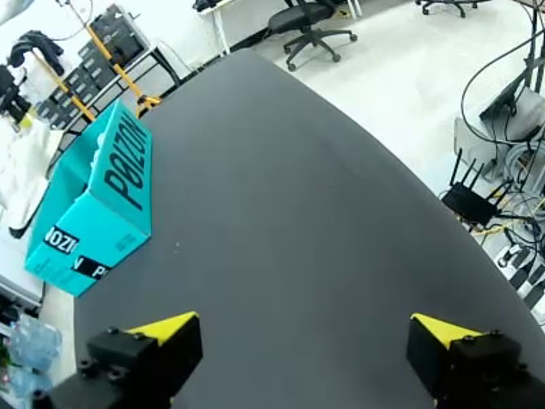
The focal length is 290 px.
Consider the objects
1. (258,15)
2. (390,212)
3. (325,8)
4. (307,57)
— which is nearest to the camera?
(390,212)

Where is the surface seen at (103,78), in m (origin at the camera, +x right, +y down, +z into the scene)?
(-1.728, -1.283, 2.332)

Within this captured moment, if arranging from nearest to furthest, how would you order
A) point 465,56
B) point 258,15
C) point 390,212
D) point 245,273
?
point 390,212
point 245,273
point 465,56
point 258,15

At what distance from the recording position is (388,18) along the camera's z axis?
2.231 metres

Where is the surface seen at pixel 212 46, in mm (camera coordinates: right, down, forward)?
(-730, -1833, 2934)

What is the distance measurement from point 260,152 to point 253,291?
0.811ft

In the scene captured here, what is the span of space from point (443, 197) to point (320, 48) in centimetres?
195.7

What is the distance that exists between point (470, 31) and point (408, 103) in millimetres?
1235

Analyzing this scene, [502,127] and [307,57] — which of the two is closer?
[502,127]

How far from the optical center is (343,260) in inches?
12.60

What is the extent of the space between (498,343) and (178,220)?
1.621ft

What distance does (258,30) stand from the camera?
3.005 meters

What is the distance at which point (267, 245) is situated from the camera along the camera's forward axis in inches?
14.96

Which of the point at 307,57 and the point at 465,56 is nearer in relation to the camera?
the point at 465,56

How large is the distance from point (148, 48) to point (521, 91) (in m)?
2.836

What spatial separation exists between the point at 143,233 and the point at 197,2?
9.542 ft

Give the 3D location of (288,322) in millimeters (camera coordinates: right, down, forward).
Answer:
(17, 134, 306)

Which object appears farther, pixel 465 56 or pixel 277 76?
pixel 465 56

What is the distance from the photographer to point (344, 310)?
286 millimetres

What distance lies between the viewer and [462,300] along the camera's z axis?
9.13 inches

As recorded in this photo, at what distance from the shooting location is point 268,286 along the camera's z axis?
34.4cm

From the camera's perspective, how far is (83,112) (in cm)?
228.9

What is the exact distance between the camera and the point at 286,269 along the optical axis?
0.347m
